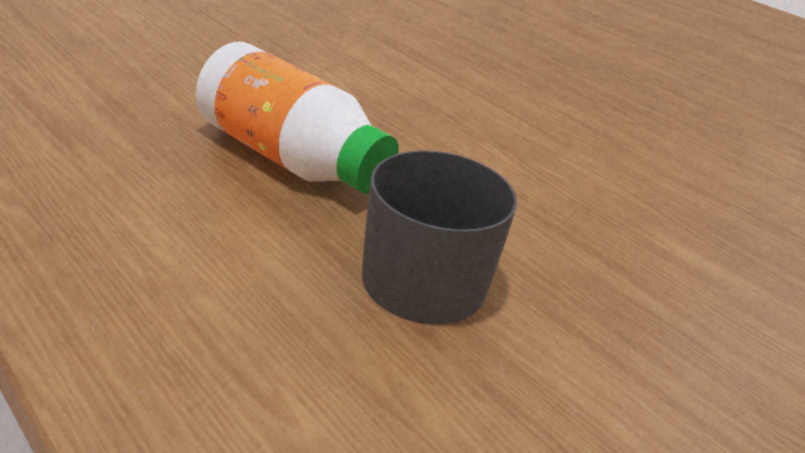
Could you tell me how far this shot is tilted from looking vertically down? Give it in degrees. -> 55 degrees
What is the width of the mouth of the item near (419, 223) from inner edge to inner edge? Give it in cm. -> 5.5 centimeters
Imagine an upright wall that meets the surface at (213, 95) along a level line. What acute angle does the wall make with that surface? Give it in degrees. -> 13 degrees
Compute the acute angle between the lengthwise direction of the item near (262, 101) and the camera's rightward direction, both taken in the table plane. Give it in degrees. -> 39 degrees
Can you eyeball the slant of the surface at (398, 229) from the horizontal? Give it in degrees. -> 89 degrees
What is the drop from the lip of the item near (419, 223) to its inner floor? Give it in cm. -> 4.2 centimeters
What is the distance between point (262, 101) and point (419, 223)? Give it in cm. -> 12.4 centimeters
